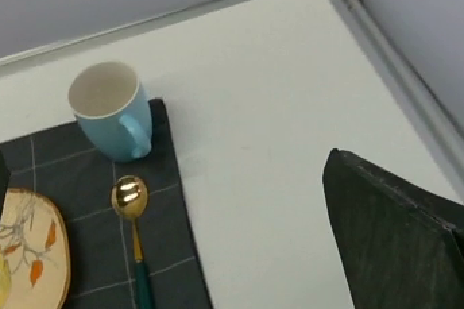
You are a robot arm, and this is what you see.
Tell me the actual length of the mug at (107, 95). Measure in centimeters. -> ~11.4 cm
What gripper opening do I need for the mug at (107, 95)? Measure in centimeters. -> ~7.6 cm
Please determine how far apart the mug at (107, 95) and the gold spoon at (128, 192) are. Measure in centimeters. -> ~10.9 cm
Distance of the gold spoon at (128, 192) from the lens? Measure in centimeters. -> ~57.0 cm
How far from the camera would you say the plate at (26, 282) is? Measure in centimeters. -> ~54.3 cm
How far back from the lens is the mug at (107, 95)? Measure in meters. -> ~0.595 m
